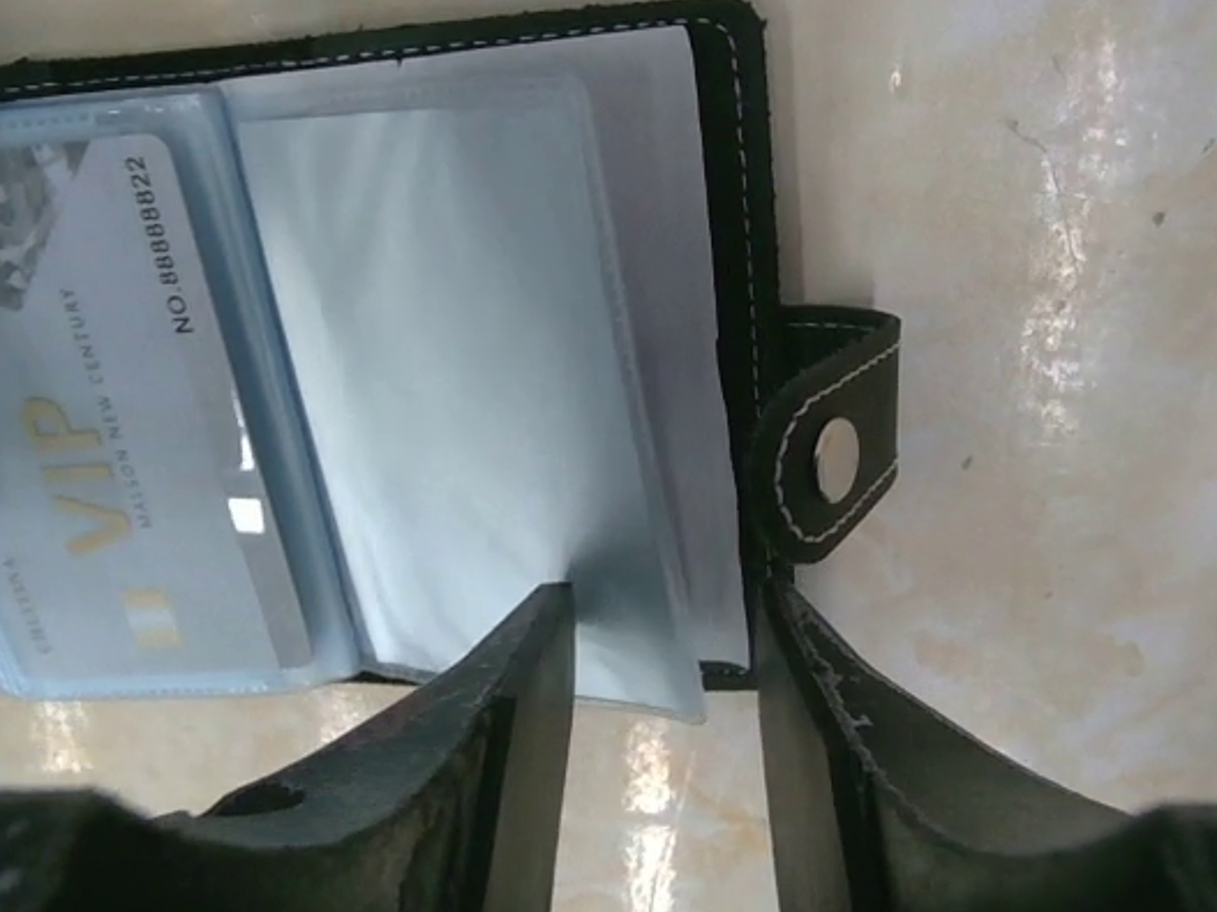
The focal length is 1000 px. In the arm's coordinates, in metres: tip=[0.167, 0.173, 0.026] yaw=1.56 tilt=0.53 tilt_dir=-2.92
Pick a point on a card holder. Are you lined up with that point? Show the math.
Card holder: pixel (449, 421)
Where the gripper would land: (665, 596)
Offset right in the image ≈ -0.032 m
Offset up in the image ≈ 0.026 m
Image right, in the arm's axes = (cos(yaw), sin(yaw)) = (cos(1.56), sin(1.56)) = (0.011, 1.000)
Image up, in the arm's axes = (-sin(yaw), cos(yaw)) = (-1.000, 0.011)
Move = offset right × image right + offset up × image up = -0.032 × (0.011, 1.000) + 0.026 × (-1.000, 0.011) = (-0.026, -0.032) m
Target = tip + move = (0.167, 0.173) + (-0.026, -0.032) = (0.141, 0.141) m
Distance to move = √((-0.026)² + (-0.032)²) = 0.041 m
Lined up (within 0.02 m)? 0.041 ≥ 0.02, so no
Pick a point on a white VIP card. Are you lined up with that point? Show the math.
White VIP card: pixel (15, 248)
Where the gripper would land: (665, 596)
Offset right in the image ≈ -0.095 m
Offset up in the image ≈ 0.049 m
Image right, in the arm's axes = (cos(yaw), sin(yaw)) = (cos(1.56), sin(1.56)) = (0.011, 1.000)
Image up, in the arm's axes = (-sin(yaw), cos(yaw)) = (-1.000, 0.011)
Move = offset right × image right + offset up × image up = -0.095 × (0.011, 1.000) + 0.049 × (-1.000, 0.011) = (-0.050, -0.094) m
Target = tip + move = (0.167, 0.173) + (-0.050, -0.094) = (0.117, 0.079) m
Distance to move = √((-0.050)² + (-0.094)²) = 0.106 m
Lined up (within 0.02 m)? 0.106 ≥ 0.02, so no
